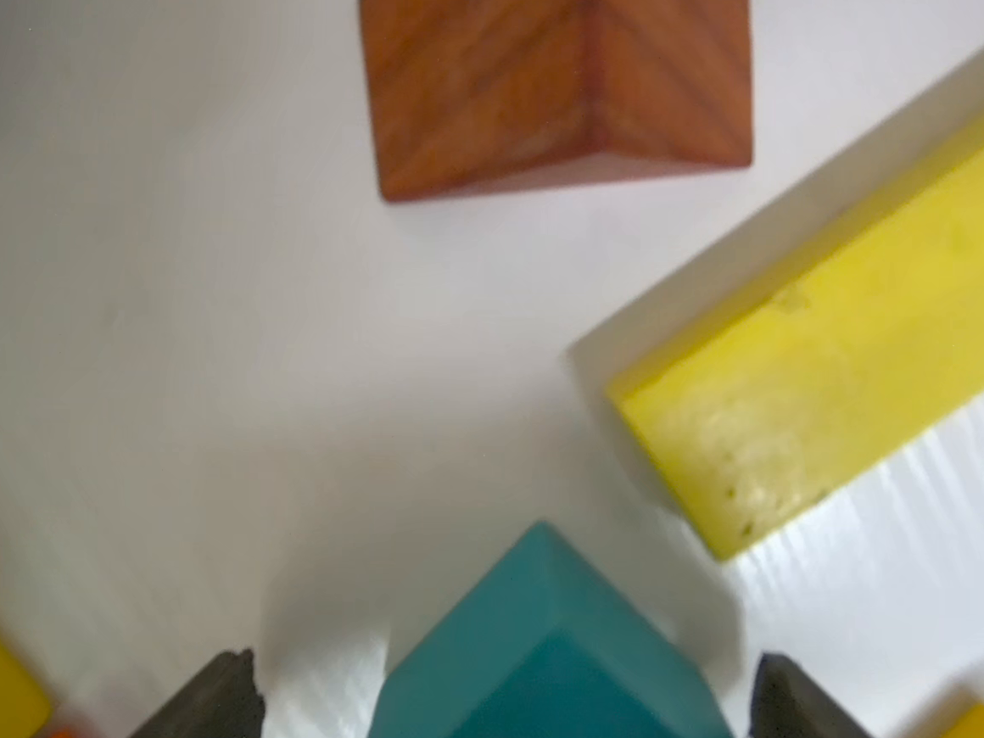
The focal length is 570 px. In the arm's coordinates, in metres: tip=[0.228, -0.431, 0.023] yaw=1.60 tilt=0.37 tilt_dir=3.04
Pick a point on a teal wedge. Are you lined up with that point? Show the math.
Teal wedge: at (553, 726)
Spot straight below the gripper: (504, 683)
Error right in the image ~ 0.005 m
Error up in the image ~ 0.010 m (as if seen from straight overhead; perspective puts the point's pixel below the landing spot)
Image right, in the arm's axes = (cos(yaw), sin(yaw)) = (cos(1.60), sin(1.60)) = (-0.029, 1.000)
Image up, in the arm's axes = (-sin(yaw), cos(yaw)) = (-1.000, -0.029)
Move = error right * image right + error up * image up = 0.005 * (-0.029, 1.000) + 0.010 * (-1.000, -0.029) = (-0.010, 0.005) m
Goal = tip + move = (0.228, -0.431) + (-0.010, 0.005) = (0.218, -0.426) m
Length of the move = sqrt((-0.010)**2 + 0.005**2) = 0.011 m
Lined up (within 0.02 m)? 0.011 < 0.02, so yes
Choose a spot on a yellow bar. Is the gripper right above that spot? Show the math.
Yellow bar: at (943, 276)
Spot straight below the gripper: (504, 683)
Error right in the image ~ 0.061 m
Error up in the image ~ 0.062 m
Image right, in the arm's axes = (cos(yaw), sin(yaw)) = (cos(1.60), sin(1.60)) = (-0.029, 1.000)
Image up, in the arm's axes = (-sin(yaw), cos(yaw)) = (-1.000, -0.029)
Move = error right * image right + error up * image up = 0.061 * (-0.029, 1.000) + 0.062 * (-1.000, -0.029) = (-0.064, 0.059) m
Goal = tip + move = (0.228, -0.431) + (-0.064, 0.059) = (0.164, -0.372) m
Length of the move = sqrt((-0.064)**2 + 0.059**2) = 0.087 m
Lined up (within 0.02 m)? 0.087 >= 0.02, so no
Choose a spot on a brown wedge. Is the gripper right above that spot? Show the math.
Brown wedge: at (553, 30)
Spot straight below the gripper: (504, 683)
Error right in the image ~ 0.006 m
Error up in the image ~ 0.089 m
Image right, in the arm's axes = (cos(yaw), sin(yaw)) = (cos(1.60), sin(1.60)) = (-0.029, 1.000)
Image up, in the arm's axes = (-sin(yaw), cos(yaw)) = (-1.000, -0.029)
Move = error right * image right + error up * image up = 0.006 * (-0.029, 1.000) + 0.089 * (-1.000, -0.029) = (-0.089, 0.003) m
Goal = tip + move = (0.228, -0.431) + (-0.089, 0.003) = (0.139, -0.428) m
Length of the move = sqrt((-0.089)**2 + 0.003**2) = 0.089 m
Lined up (within 0.02 m)? 0.089 >= 0.02, so no
